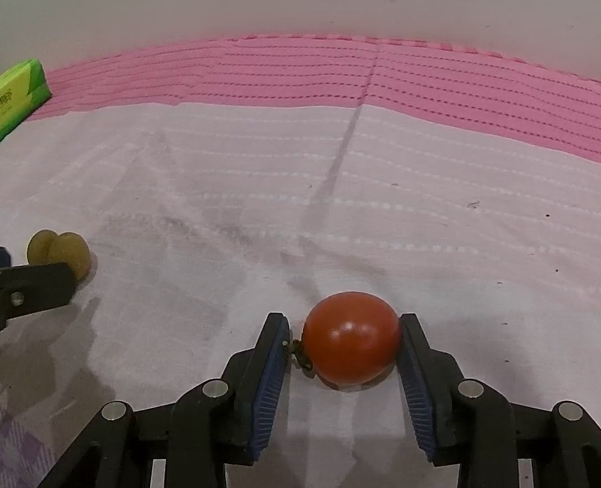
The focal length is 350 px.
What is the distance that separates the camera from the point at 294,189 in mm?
175

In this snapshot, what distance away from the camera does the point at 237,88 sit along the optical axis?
25.8 centimetres

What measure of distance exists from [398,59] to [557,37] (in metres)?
0.183

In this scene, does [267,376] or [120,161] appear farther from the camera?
[120,161]

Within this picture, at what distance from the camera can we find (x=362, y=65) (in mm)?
262

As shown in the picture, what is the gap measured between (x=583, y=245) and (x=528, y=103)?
147 millimetres

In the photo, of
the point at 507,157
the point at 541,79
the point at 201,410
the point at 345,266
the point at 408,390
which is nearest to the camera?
the point at 201,410

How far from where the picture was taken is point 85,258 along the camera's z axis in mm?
150

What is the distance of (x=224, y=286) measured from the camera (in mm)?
144

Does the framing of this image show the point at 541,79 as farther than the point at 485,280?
Yes

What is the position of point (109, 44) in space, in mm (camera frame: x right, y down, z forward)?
(-277, -273, 370)

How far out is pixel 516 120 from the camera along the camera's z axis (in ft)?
0.670

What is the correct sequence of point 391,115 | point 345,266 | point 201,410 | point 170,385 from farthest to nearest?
point 391,115
point 345,266
point 170,385
point 201,410

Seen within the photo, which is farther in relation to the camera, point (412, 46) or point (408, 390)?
point (412, 46)

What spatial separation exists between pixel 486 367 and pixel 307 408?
6.7 cm

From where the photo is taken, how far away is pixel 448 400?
0.071 m

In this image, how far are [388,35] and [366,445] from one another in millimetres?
350

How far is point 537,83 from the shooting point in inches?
9.22

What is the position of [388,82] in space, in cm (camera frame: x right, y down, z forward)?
(6.5, -12.5, 24.0)

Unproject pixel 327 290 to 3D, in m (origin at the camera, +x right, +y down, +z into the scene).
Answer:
(0.011, 0.018, 0.136)

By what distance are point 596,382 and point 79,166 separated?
33.2 cm

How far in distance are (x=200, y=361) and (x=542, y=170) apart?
0.214 metres

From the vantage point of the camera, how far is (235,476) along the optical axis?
9.6 centimetres
